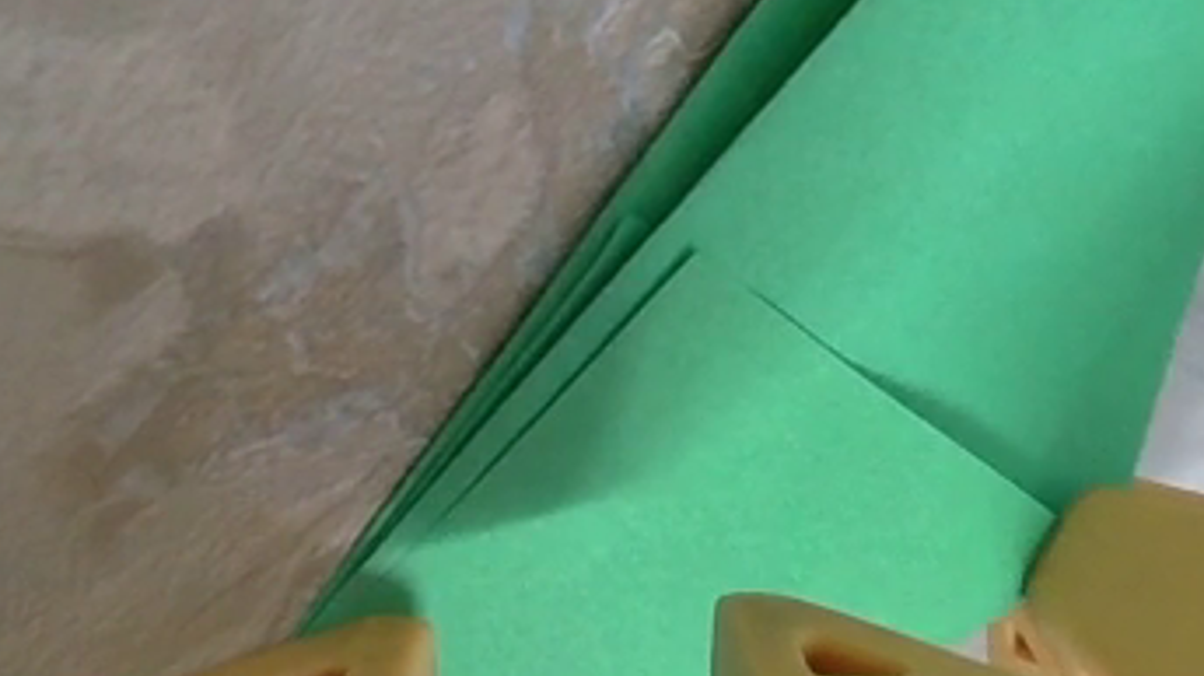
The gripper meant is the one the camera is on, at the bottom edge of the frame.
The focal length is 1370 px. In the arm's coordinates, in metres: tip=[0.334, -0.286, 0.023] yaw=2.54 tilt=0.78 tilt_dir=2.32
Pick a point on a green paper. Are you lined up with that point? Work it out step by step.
Green paper: at (866, 516)
Where the gripper would land if it went straight down: (510, 614)
Error right in the image ≈ 0.039 m
Error up in the image ≈ -0.016 m, after correcting for the viewing angle (in raw pixels, the point is above the landing spot)
Image right, in the arm's axes = (cos(yaw), sin(yaw)) = (cos(2.54), sin(2.54)) = (-0.824, 0.566)
Image up, in the arm's axes = (-sin(yaw), cos(yaw)) = (-0.566, -0.824)
Move = error right × image right + error up × image up = 0.039 × (-0.824, 0.566) + (-0.016) × (-0.566, -0.824) = (-0.023, 0.035) m
Target = tip + move = (0.334, -0.286) + (-0.023, 0.035) = (0.311, -0.251) m
Length of the move = √((-0.023)² + 0.035²) = 0.042 m
Lined up (within 0.02 m)? 0.042 ≥ 0.02, so no
